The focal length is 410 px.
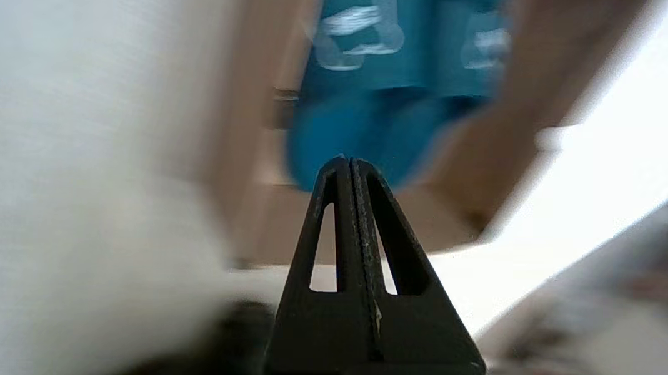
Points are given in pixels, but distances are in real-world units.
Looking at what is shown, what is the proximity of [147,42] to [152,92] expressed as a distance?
0.041 meters

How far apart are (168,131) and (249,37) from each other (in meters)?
0.117

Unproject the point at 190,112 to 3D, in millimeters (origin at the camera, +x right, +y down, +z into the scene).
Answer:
(-123, -64, 341)

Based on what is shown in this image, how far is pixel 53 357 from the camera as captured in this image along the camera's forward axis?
0.457m

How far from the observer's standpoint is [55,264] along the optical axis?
0.380m

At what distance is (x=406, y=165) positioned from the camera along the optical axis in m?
0.419

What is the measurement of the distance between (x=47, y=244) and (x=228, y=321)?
0.238 meters

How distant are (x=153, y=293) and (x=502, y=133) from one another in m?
0.428

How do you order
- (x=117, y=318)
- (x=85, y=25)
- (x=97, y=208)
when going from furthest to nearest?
1. (x=117, y=318)
2. (x=97, y=208)
3. (x=85, y=25)

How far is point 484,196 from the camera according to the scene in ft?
1.501

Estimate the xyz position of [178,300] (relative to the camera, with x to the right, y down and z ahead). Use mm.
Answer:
(-192, 139, 488)

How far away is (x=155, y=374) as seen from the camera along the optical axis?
509mm

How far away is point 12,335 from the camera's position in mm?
411

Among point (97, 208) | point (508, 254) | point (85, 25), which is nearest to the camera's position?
point (85, 25)

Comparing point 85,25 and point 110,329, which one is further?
point 110,329

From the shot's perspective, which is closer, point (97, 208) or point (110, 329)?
point (97, 208)

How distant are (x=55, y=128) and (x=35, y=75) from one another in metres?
0.044

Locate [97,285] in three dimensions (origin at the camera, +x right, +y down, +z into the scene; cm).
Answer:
(-25.4, 10.5, 42.1)

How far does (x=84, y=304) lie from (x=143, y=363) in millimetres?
157

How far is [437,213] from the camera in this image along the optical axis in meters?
0.470

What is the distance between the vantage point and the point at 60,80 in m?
0.282

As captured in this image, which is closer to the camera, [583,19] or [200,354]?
[583,19]

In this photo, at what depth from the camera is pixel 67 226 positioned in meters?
0.360
